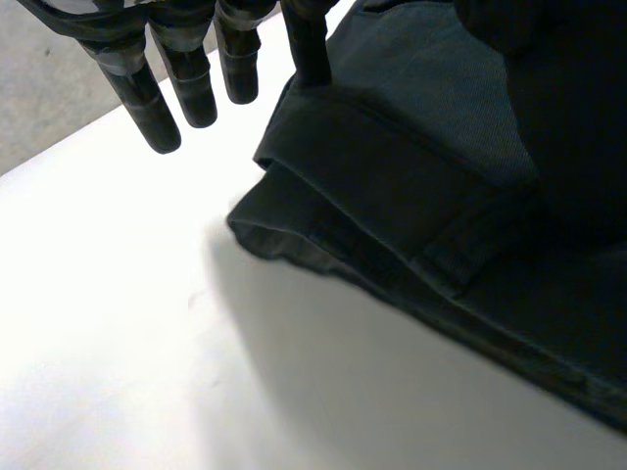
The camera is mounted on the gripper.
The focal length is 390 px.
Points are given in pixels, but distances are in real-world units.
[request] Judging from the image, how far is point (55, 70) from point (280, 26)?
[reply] Approx. 32.0 centimetres
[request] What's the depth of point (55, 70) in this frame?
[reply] Approx. 53.1 centimetres
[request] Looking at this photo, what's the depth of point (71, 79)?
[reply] Approx. 54.4 centimetres
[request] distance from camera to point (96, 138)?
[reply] Approx. 49.1 centimetres
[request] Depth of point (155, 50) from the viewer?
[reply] Approx. 56.9 centimetres
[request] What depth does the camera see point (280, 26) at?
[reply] Approx. 54.5 centimetres
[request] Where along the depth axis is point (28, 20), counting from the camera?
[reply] Approx. 49.6 centimetres
